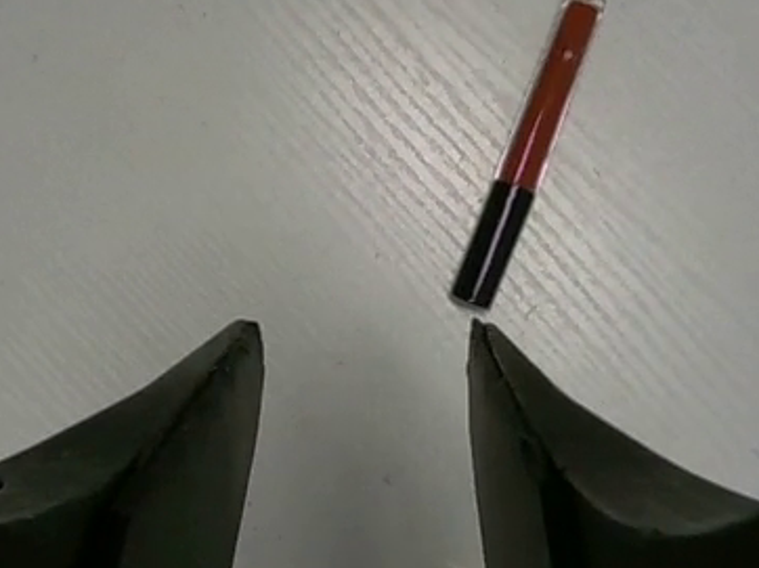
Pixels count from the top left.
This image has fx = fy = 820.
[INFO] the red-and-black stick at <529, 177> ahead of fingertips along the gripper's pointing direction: 0.10m.
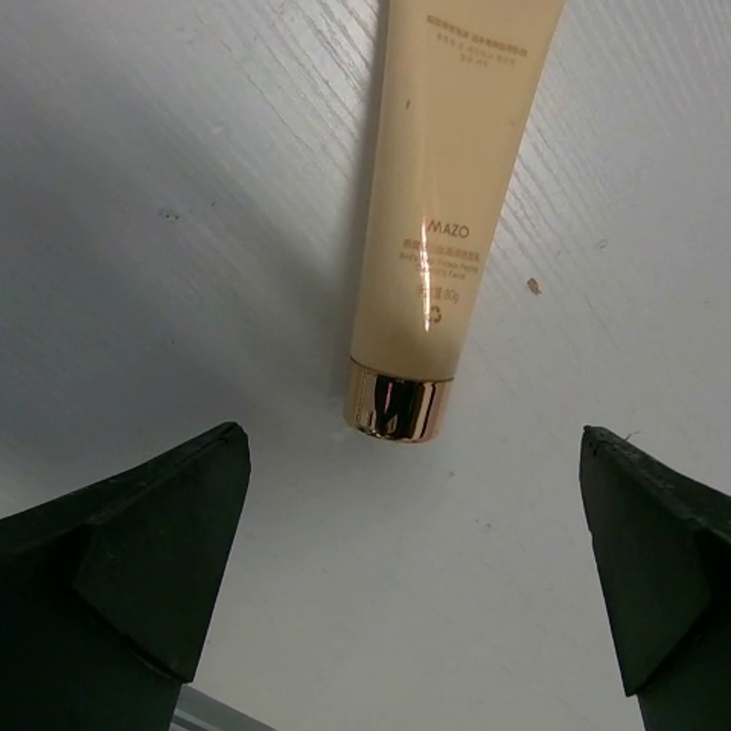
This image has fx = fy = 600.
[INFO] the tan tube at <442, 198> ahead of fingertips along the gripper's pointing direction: 0.06m.
